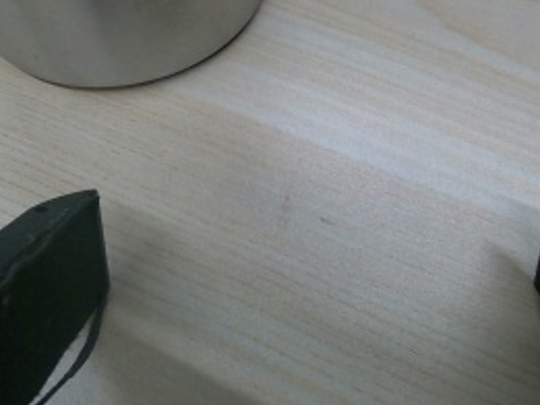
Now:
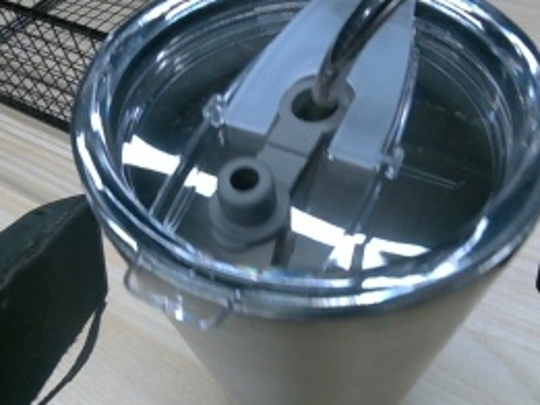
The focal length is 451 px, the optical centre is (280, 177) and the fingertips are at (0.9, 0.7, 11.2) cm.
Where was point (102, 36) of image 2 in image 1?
out of view
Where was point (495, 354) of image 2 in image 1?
out of view
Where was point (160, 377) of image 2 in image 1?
out of view
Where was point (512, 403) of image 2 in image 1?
[412, 32]
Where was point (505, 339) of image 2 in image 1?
out of view
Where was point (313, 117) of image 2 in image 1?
out of view
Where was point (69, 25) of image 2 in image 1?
out of view
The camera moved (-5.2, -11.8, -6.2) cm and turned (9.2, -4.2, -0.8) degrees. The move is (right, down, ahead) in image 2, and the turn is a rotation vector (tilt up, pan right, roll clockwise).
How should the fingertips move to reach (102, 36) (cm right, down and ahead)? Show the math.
Match in image 1: out of view, so can't triangulate
Depth ≈ 20.7 cm
Right of the camera = (x - centre x) × depth / focal length = (102 - 280) × 20.7 / 451 = -8.2 cm
Down from the camera = (y - centre y) × depth / focal length = (36 - 177) × 20.7 / 451 = -6.5 cm
From the fingertips = (right, down, depth) - fingertips = (-8.2, -6.5, 20.7) - (0.9, 0.7, 11.2) = (-9.1, -7.2, 9.5) cm
Between the fingers? no
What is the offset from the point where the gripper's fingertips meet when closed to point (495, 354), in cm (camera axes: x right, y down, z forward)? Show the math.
Match in image 1: out of view, so can't triangulate
Depth ≈ 20.5 cm
Right of the camera = (x - centre x) × depth / focal length = (495 - 280) × 20.5 / 451 = 9.8 cm
Down from the camera = (y - centre y) × depth / focal length = (354 - 177) × 20.5 / 451 = 8.0 cm
From the fingertips = (right, down, depth) - fingertips = (9.8, 8.0, 20.5) - (0.9, 0.7, 11.2) = (8.9, 7.3, 9.3) cm
Between the fingers? no
